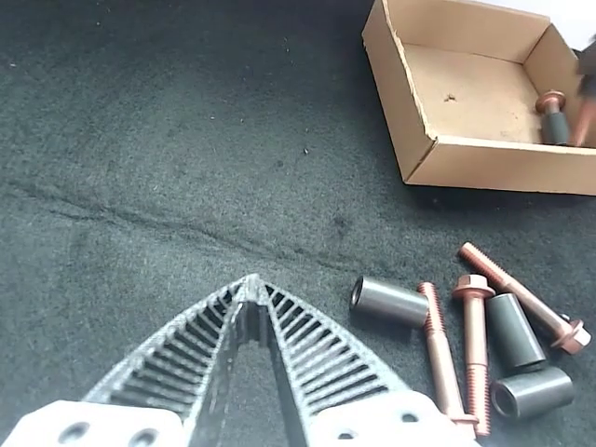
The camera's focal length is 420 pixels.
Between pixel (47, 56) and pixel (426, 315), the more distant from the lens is pixel (47, 56).
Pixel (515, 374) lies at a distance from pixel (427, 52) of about 245 millimetres.
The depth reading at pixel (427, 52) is 336 millimetres.
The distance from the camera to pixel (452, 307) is 221 millimetres.
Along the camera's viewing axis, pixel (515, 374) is 200 millimetres out.
